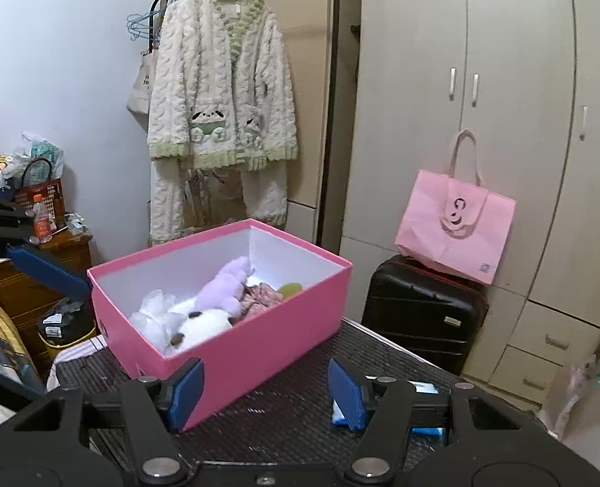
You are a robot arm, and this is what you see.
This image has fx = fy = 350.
Q: Please verify whether the lens is less than 0.6 metres from the beige wardrobe near (508, 97). (yes/no)
A: No
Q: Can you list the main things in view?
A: Open box, soft toys, suitcase, bags, hanging clothes, cabinets
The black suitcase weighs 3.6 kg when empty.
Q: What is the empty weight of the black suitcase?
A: The black suitcase weighs 3.6 kg when empty.
Q: Estimate how far from the lens the fleece robe near (222, 112) is. Give it in metres.
A: Approx. 1.092 metres
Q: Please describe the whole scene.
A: An open pink box holding soft toys sits on a dark woven-looking surface in a room. Behind it are fluffy pale clothes hanging up, light-colored cabinets, and a black suitcase with a pink bag on top. Parts of a black and blue gripper show along the bottom edge.
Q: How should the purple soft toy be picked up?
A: Gently squeeze its body and lift straight up
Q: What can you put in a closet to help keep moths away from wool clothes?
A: Cedar blocks or lavender sachets
Q: depth from camera for the point near (199, 324)
Give it in metres.
A: Approx. 0.377 metres
Q: depth of the black suitcase near (422, 312)
Give it in metres.
A: Approx. 0.962 metres
